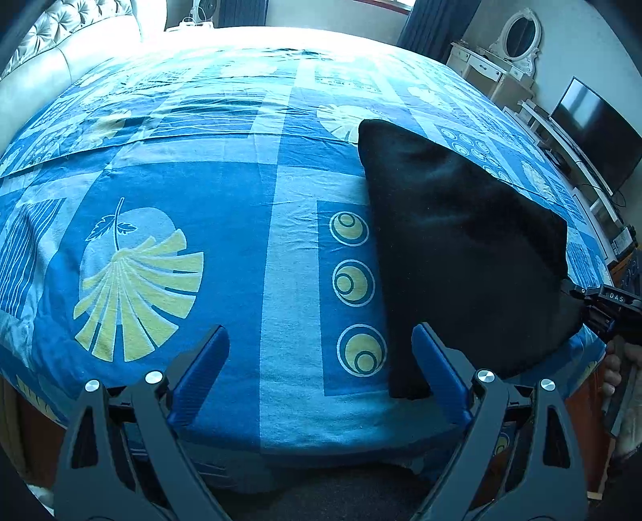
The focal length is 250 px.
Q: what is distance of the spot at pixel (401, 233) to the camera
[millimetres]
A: About 157 millimetres
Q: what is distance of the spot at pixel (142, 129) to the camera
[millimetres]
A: About 253 millimetres
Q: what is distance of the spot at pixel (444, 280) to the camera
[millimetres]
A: About 141 millimetres
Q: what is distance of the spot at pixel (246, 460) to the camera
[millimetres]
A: About 113 millimetres
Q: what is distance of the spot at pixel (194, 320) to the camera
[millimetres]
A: About 145 millimetres
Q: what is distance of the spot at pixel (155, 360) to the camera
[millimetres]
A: About 124 millimetres
